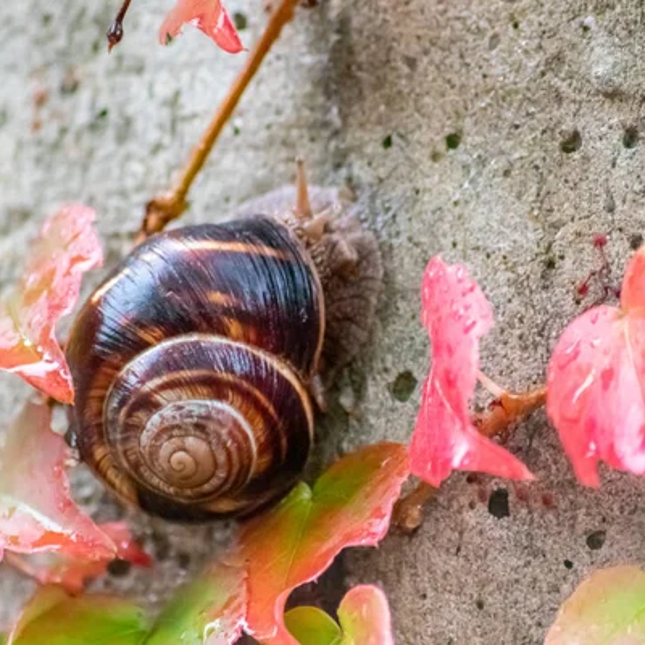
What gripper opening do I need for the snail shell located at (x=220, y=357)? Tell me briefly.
About 3.4 centimeters across.

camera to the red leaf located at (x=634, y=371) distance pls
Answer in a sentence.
It's 14.5 centimeters away.

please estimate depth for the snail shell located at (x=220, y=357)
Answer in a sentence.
The camera is 18.4 centimeters from the snail shell located at (x=220, y=357).

